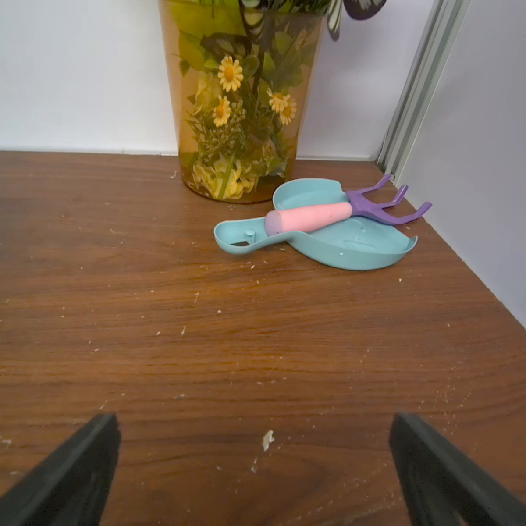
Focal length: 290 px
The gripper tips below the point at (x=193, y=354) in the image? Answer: Yes.
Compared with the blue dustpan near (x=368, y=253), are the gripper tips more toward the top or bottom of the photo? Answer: The gripper tips are closer to the bottom edge than the blue dustpan near (x=368, y=253).
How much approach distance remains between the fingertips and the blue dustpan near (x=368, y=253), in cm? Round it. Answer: The blue dustpan near (x=368, y=253) is 18cm ahead.
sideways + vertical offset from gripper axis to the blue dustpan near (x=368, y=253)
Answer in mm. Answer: Move 106mm right and 22mm down.
